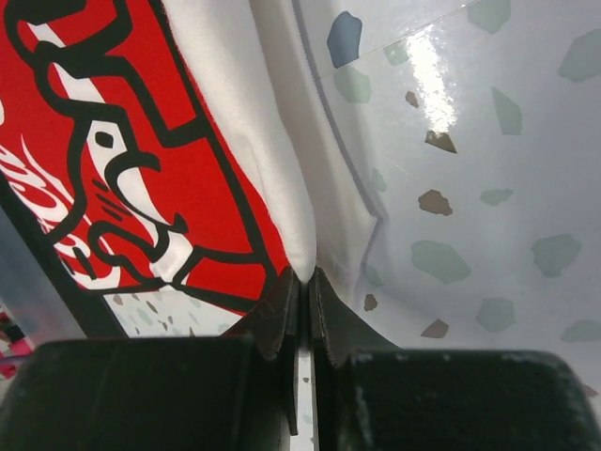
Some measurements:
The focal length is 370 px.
The spot at column 325, row 323 is how far from the camera (inches)?
Answer: 3.5 inches
How much distance separates the camera from the spot at column 526, row 298 (inches)?
Answer: 4.6 inches
How far off is the spot at column 524, row 150 from whoever took this picture (inches)?
Answer: 3.9 inches
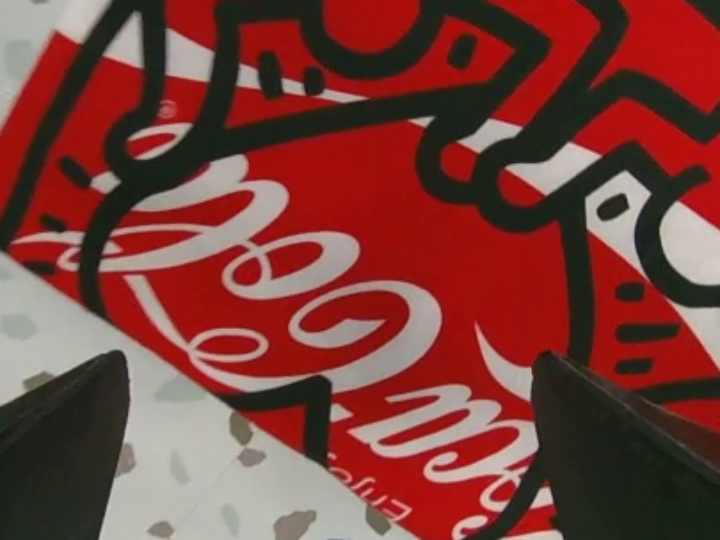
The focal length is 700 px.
The spot at column 226, row 384 is how far from the camera (inches)?
Answer: 8.7 inches
How much distance separates the camera from the spot at column 320, row 212 (inches)?
Answer: 7.9 inches
How far off is the spot at column 265, row 441 from whoever took this picture (inches)?
Answer: 10.1 inches
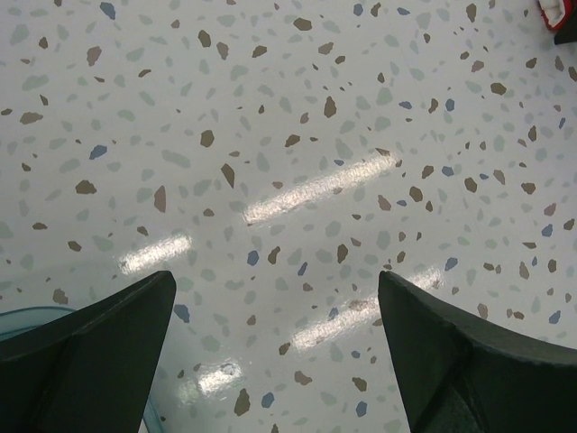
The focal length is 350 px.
The spot at column 178, row 74 is how far from the camera (inches)?
Answer: 14.8 inches
How much distance separates the camera from the spot at column 263, row 60 (inches)?
Answer: 15.4 inches
How far off is the spot at column 481, row 235 from whoever took this picture (inches)?
Answer: 16.1 inches
